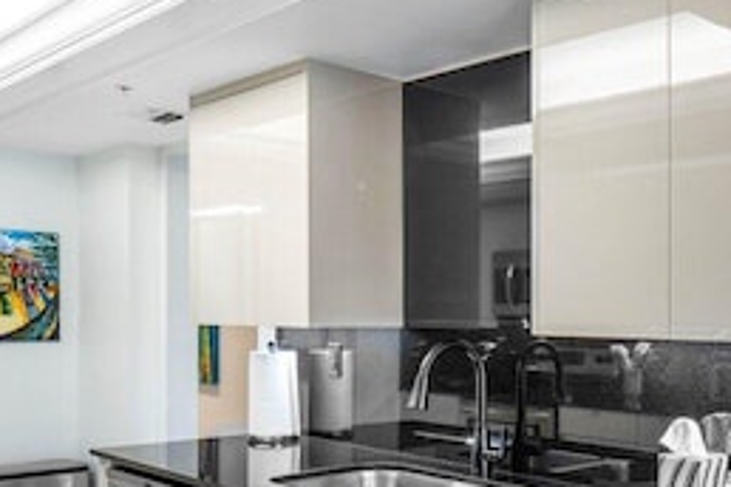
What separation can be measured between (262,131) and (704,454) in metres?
1.90

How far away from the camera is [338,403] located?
3473 mm

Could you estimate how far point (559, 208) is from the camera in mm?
2114

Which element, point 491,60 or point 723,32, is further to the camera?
point 491,60

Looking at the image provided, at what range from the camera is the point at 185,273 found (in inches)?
189

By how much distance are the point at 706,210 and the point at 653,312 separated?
253 millimetres

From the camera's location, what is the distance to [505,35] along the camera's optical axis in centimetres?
266

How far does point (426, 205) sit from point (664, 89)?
1.28 meters

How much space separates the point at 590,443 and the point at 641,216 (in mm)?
790

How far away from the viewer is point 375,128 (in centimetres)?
314

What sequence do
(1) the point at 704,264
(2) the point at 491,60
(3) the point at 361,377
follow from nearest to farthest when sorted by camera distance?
(1) the point at 704,264 → (2) the point at 491,60 → (3) the point at 361,377

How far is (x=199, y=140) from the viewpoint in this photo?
3.54m

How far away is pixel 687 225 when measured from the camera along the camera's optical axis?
1809 millimetres

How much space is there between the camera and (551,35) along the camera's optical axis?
2.19 meters

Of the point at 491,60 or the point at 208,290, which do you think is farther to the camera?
the point at 208,290

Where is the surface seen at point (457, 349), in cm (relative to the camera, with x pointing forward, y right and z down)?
(295, 31, 35)

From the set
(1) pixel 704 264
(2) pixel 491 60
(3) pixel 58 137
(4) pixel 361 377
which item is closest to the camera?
(1) pixel 704 264

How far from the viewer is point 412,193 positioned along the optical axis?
3.14 meters

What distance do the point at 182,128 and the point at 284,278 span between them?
4.77 ft

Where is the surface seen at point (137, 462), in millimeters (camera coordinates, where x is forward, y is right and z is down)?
(2982, -691, 702)

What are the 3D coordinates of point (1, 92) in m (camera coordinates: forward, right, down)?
(3.87, -1.30, -0.54)

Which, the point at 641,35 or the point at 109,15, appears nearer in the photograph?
the point at 641,35

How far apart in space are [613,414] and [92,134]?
3.00 meters
